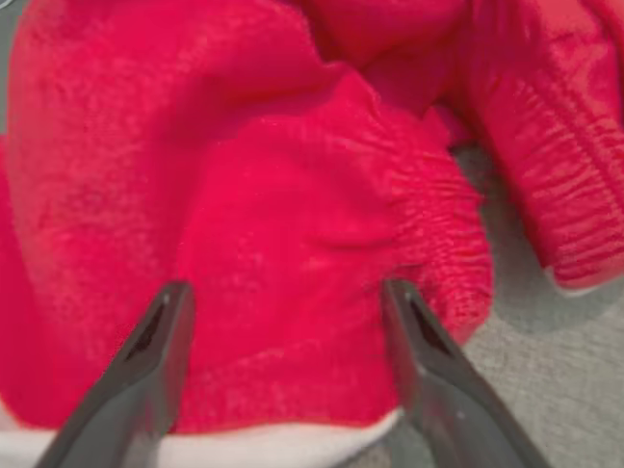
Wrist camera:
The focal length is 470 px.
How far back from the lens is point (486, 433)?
0.070 m
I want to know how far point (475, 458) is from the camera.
0.068 m
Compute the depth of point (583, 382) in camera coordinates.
0.119 m
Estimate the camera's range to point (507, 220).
0.143 m
